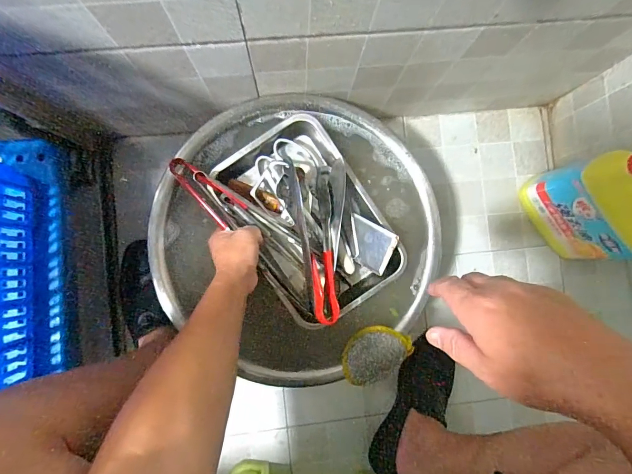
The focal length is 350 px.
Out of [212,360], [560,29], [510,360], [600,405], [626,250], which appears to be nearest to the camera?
[600,405]

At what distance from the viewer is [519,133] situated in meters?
0.746

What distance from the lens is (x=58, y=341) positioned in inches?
20.19

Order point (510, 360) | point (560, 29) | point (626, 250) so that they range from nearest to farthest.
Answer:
1. point (510, 360)
2. point (560, 29)
3. point (626, 250)

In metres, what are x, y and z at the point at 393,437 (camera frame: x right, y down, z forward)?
(0.141, 0.362, 0.640)

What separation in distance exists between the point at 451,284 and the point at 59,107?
60.0 cm

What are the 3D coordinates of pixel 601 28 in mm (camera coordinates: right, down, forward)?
(392, -285, 485)

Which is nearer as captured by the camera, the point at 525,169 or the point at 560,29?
the point at 560,29

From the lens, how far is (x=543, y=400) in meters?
0.225

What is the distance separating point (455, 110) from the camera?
728 mm

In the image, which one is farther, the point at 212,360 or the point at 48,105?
the point at 48,105

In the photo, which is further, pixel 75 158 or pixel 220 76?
pixel 75 158

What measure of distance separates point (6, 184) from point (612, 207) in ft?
2.871

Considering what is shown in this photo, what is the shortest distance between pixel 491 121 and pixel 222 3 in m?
0.604

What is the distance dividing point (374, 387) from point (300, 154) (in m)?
0.483

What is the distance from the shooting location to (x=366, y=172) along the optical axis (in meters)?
0.587

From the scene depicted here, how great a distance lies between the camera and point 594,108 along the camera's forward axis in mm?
643

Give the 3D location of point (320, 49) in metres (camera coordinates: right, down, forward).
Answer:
(0.007, -0.246, 0.463)

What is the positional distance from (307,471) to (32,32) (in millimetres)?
799

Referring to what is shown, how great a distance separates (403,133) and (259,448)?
69.7cm

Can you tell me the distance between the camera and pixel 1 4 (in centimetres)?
33.8

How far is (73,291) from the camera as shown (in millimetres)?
604

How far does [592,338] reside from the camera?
22.2 centimetres
